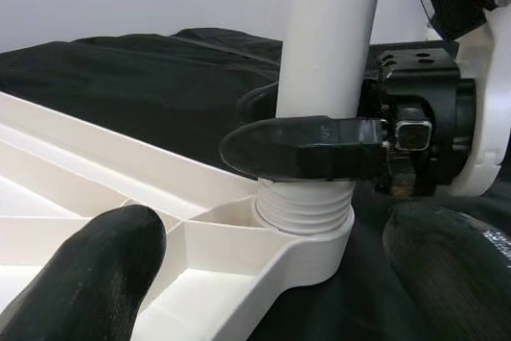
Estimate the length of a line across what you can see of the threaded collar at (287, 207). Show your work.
Actual span ~ 4.9 cm
Edge pixels: (252, 207), (352, 208)
Span in pixels = sqrt((352 - 252)**2 + (208 - 207)**2) = 100 px
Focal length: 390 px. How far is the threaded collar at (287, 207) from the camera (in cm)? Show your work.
Depth = focal length * actual span / span in pixels = 390 * 4.9 / 100 = 19.1 cm
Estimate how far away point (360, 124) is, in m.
0.148
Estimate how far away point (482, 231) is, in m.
0.074
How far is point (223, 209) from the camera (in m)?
0.214
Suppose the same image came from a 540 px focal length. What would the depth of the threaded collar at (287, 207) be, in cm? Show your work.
Depth = focal length * actual span / span in pixels = 540 * 4.9 / 100 = 26.5 cm
